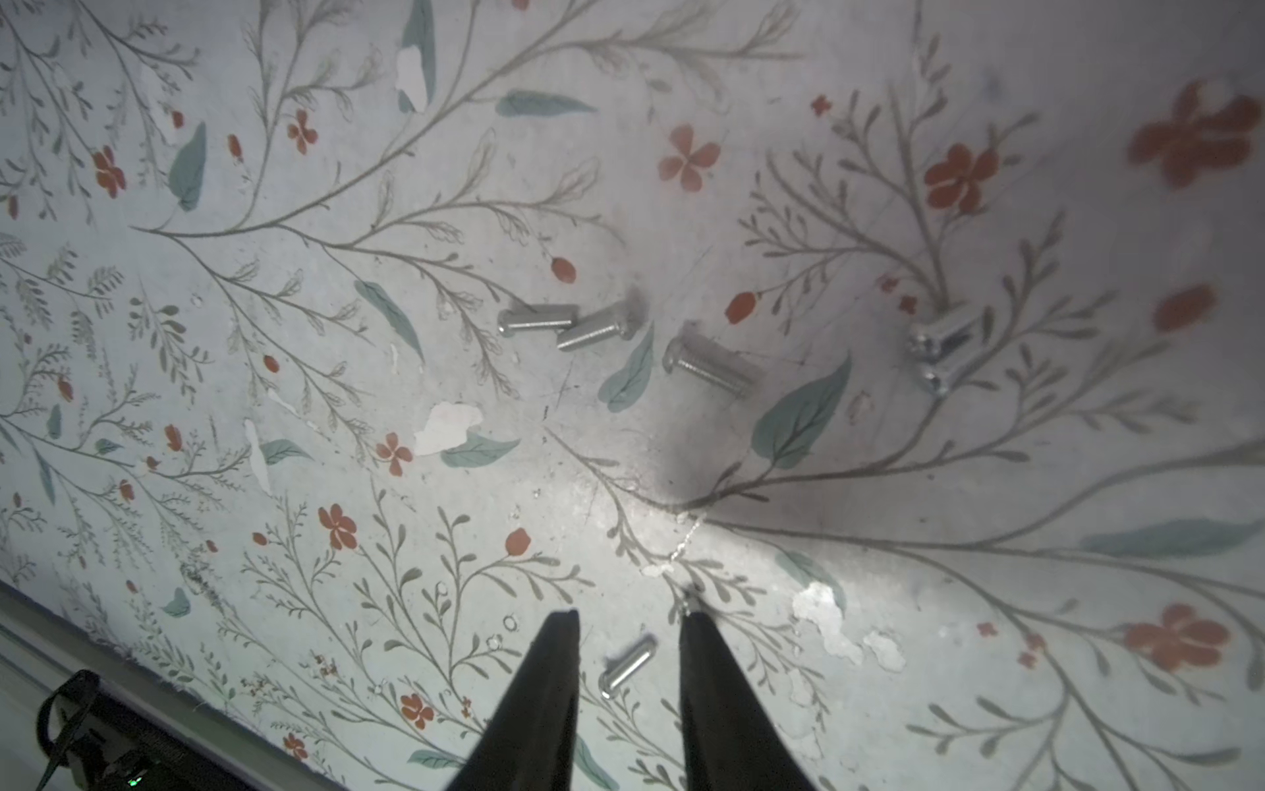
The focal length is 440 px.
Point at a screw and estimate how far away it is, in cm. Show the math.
Location: (534, 317)
Edge pixels: (498, 323), (577, 313)
Size in the image = √((577 - 498)² + (323 - 313)²) = 80 px
Actual size ≈ 2.5 cm
Distance = focal length · actual size / size in the image = 440 · 2.5 / 80 = 13.8 cm
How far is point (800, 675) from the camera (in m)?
0.13
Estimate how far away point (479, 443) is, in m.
0.15
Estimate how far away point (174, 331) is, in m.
0.19
